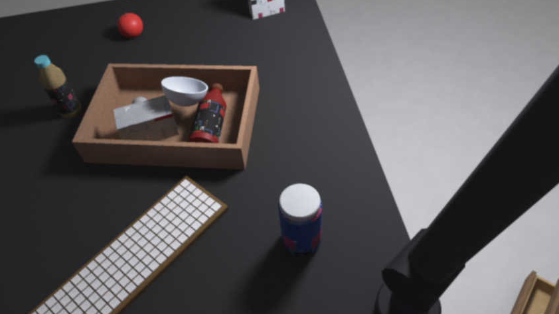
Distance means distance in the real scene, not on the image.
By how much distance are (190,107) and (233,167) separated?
0.23m

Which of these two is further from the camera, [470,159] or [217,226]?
[470,159]

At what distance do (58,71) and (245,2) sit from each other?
606mm

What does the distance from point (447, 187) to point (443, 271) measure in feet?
3.92

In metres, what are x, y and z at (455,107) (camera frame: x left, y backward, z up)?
(-0.729, -1.989, 0.205)

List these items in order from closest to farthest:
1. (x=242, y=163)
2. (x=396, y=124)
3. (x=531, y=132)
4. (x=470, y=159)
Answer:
(x=531, y=132)
(x=242, y=163)
(x=470, y=159)
(x=396, y=124)

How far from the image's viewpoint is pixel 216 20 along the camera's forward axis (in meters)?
1.42

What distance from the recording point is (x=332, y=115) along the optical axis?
3.788ft

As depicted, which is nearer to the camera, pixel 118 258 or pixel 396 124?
pixel 118 258

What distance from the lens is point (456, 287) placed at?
151.6 centimetres

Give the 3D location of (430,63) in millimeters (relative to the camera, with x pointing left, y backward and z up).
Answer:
(-682, -2162, 421)

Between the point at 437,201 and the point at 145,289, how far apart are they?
1.16m

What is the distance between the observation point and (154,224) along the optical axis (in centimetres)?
97.4

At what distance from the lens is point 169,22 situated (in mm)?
1426

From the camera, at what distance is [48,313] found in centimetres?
87.0

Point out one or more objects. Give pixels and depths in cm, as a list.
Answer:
- jar (300, 219): 82.1 cm
- bowl (186, 87): 115.1 cm
- bottle (209, 117): 108.0 cm
- keyboard (131, 260): 92.7 cm

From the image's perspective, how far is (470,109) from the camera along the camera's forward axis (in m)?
1.98

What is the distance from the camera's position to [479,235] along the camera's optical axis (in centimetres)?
52.2
